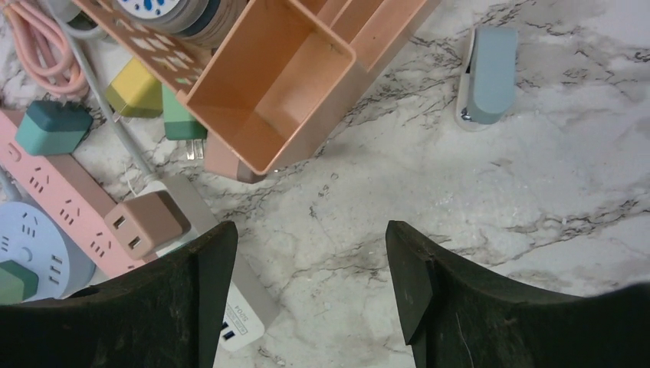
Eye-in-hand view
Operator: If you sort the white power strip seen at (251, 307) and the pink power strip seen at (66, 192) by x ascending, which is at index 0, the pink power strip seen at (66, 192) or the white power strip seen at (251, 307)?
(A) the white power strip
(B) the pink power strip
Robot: B
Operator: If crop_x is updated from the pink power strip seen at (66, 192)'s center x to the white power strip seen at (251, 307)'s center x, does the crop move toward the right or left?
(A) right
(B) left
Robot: A
